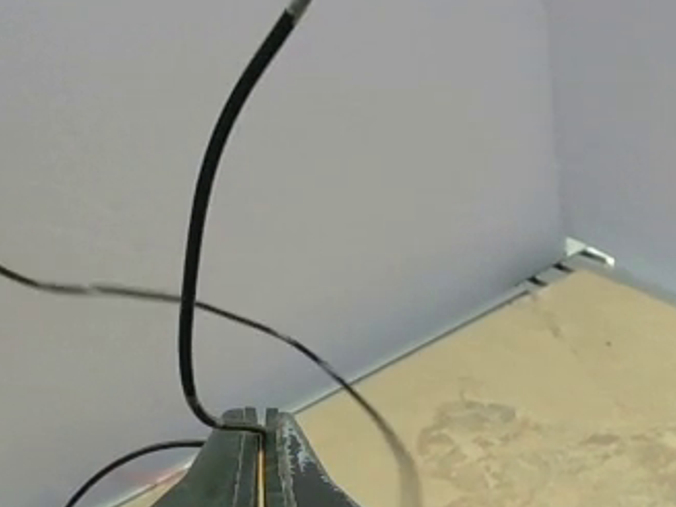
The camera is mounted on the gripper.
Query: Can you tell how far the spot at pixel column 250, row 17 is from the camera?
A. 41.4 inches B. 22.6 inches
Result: B
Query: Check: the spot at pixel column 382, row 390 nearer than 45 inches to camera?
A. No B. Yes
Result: B
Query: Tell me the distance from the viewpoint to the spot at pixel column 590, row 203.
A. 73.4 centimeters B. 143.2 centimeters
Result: A
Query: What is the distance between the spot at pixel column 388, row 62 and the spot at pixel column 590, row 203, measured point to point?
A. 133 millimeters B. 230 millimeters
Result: B
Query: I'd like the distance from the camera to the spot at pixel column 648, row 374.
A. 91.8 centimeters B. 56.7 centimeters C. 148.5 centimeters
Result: B
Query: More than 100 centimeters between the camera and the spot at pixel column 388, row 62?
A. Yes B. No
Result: B
